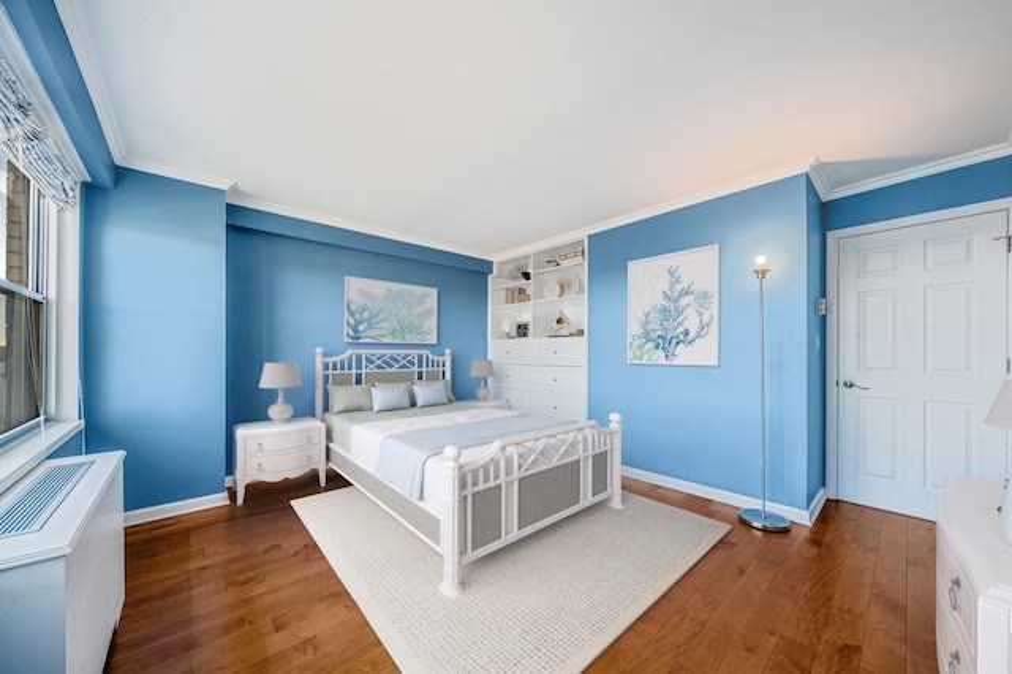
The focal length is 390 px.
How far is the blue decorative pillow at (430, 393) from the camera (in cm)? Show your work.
Opposite edges: (413, 393), (449, 393)
Physical size ≈ 39.2 cm
Size in pixels = 449 - 413 = 36 px
Distance from the camera = focal length · physical size / size in pixels = 390 · 39.2 / 36 = 424.7 cm
